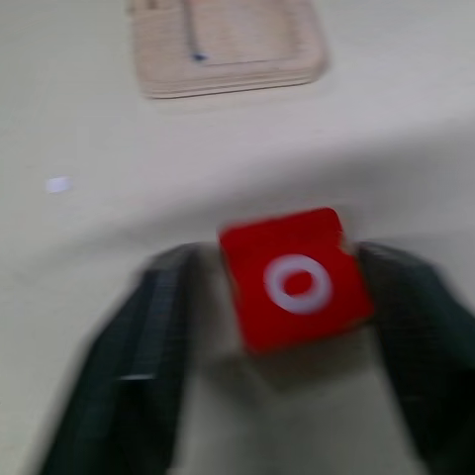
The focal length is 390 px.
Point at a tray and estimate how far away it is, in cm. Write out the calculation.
Position in the image: (223, 45)
Edges: (133, 49), (327, 49)
Apparent span = 327 - 133 = 194 px
Real span ~ 6.6 cm
Distance = focal length * real span / apparent span = 390 * 6.6 / 194 = 13.3 cm
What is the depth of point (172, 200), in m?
0.11
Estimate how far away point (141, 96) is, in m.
0.12
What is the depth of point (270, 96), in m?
0.13
